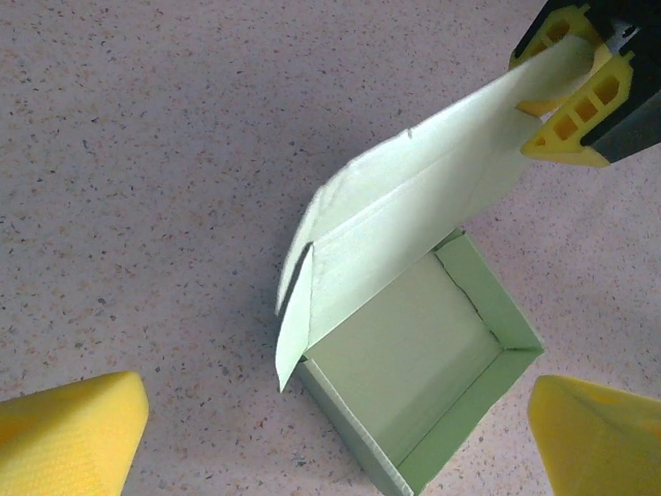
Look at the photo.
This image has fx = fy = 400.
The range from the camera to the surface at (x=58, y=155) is 0.250 metres.
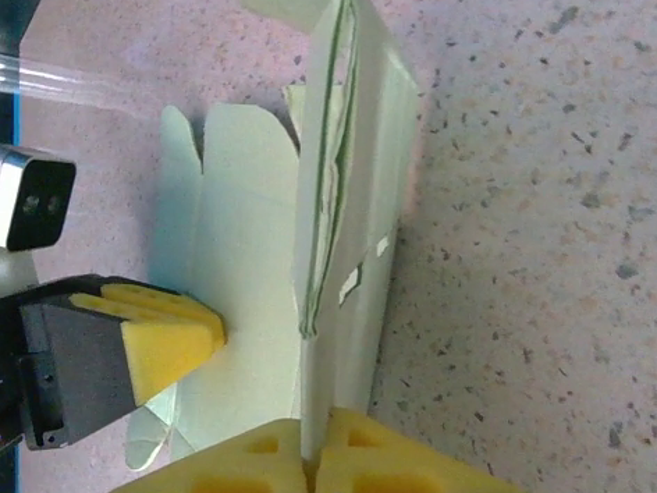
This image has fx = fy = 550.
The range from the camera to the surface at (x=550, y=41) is 0.135 metres.
